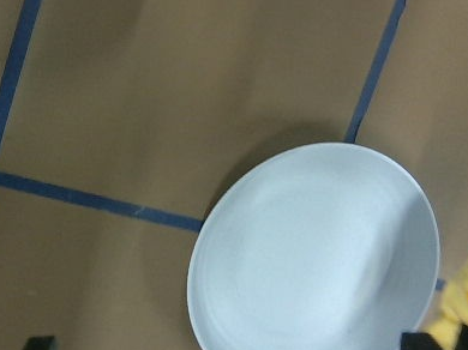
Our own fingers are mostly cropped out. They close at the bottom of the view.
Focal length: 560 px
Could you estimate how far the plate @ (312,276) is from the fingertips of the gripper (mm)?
About 288 millimeters.
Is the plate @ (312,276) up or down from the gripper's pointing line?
Down.
